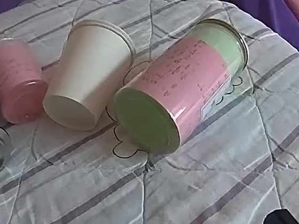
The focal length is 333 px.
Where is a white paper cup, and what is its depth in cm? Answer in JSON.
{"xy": [87, 76], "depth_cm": 29.1}
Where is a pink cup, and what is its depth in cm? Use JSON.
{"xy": [15, 87], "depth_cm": 29.2}
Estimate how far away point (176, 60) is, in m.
0.269
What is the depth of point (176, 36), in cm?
40.7
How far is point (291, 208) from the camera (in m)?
0.229
